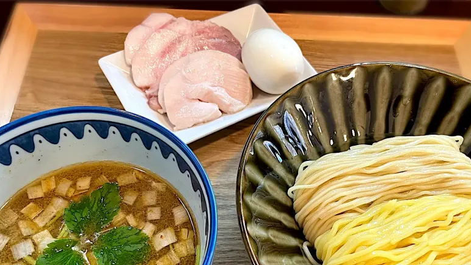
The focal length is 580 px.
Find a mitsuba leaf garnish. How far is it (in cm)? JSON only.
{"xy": [121, 250], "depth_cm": 32.9}
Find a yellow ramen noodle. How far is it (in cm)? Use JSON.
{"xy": [423, 259], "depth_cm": 33.1}
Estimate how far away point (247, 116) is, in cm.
42.1
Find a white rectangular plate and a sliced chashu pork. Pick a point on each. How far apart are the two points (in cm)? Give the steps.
White rectangular plate: pixel (190, 134), depth ≈ 40.3 cm
Sliced chashu pork: pixel (177, 51), depth ≈ 44.7 cm
Offset across the image ≈ 7.1 cm
Depth offset = 44.7 - 40.3 = 4.4 cm
Distance = √(offset across the image² + depth offset²) = √(7.1² + 4.4²) = 8.4 cm
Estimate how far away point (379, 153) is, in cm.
36.7
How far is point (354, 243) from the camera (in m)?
0.332
